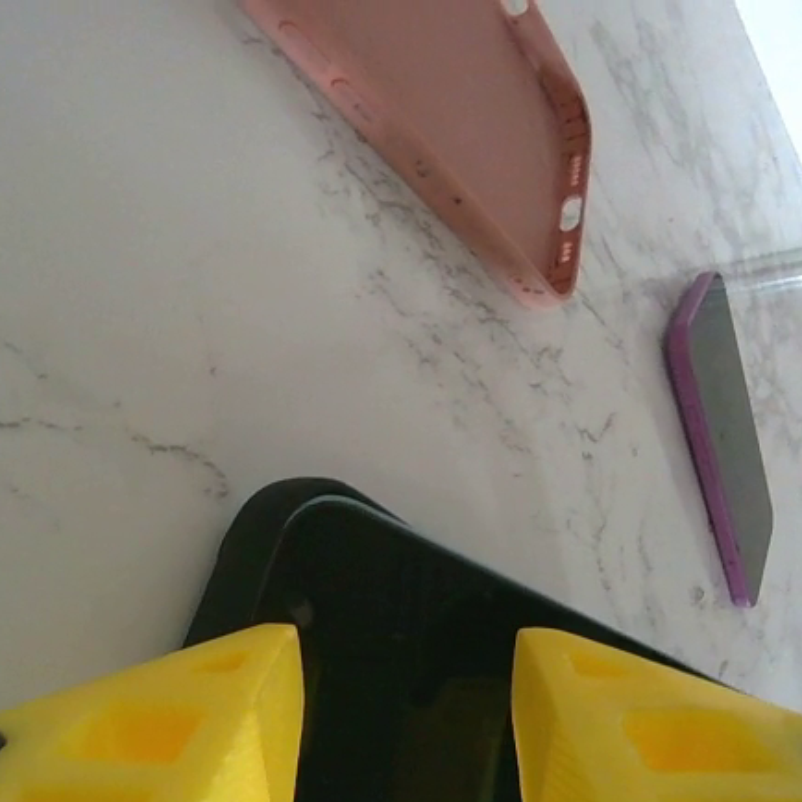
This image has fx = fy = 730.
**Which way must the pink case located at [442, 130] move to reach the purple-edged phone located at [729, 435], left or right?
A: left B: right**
B

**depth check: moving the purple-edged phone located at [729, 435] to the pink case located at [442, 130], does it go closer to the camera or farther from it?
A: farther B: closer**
B

